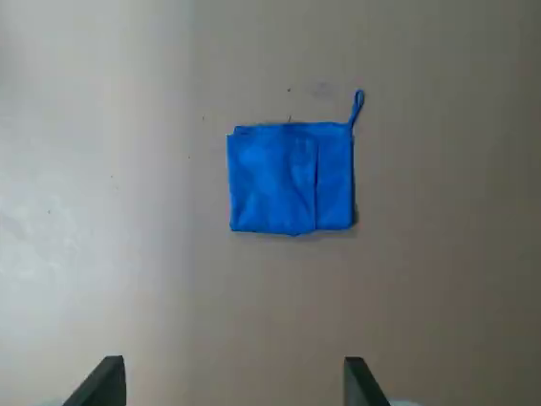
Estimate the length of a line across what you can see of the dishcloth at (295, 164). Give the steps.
True size ~ 17.2 cm
Edge pixels: (227, 168), (353, 161)
Apparent size = sqrt((353 - 227)**2 + (168 - 161)**2) = 126 px
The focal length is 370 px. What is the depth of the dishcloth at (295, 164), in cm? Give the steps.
Depth = focal length * true size / apparent size = 370 * 17.2 / 126 = 50.5 cm
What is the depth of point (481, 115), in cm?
48.7
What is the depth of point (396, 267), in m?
0.533
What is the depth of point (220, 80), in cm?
49.4
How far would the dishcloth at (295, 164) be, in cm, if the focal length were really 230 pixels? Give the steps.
Depth = focal length * true size / apparent size = 230 * 17.2 / 126 = 31.4 cm
